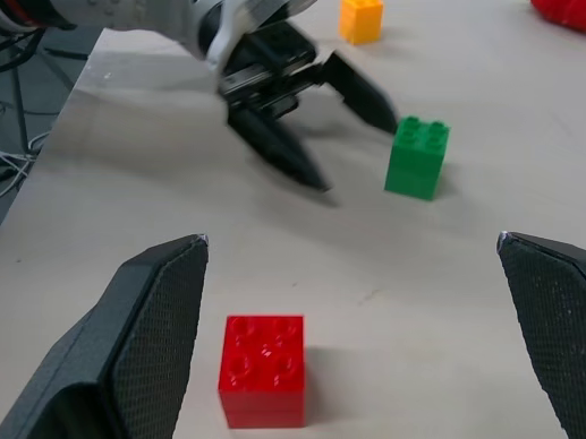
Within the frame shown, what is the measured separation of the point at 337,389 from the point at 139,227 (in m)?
0.141

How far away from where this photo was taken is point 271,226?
0.256m

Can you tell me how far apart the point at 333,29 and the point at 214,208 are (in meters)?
0.265

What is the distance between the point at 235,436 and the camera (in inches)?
7.09

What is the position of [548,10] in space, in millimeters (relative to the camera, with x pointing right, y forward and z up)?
(269, 450, 220)

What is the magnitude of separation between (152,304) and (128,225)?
0.203 m

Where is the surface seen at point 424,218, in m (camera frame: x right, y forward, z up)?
(0.077, 0.261, 0.000)

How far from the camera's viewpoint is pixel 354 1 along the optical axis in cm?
40.3

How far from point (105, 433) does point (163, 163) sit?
0.250 meters

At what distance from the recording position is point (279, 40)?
0.268 metres

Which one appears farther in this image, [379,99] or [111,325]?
[379,99]

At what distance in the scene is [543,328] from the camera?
0.272ft

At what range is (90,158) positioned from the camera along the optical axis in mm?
303

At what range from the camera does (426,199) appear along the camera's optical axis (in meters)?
0.271

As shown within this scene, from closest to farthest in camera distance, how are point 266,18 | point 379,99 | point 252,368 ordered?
point 252,368, point 266,18, point 379,99

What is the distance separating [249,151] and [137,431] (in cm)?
24.9

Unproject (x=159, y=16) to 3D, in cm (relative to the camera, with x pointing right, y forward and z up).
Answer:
(-8.9, 29.6, 13.5)

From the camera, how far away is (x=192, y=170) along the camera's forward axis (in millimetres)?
291

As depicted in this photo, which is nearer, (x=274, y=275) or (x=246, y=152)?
(x=274, y=275)

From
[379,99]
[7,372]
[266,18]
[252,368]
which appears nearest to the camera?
[252,368]

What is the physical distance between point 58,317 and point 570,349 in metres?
0.216

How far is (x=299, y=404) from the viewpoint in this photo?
6.45 inches

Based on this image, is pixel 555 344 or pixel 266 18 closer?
pixel 555 344
